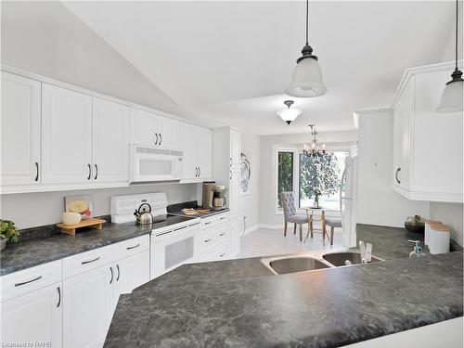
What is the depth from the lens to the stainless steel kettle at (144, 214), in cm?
301.2
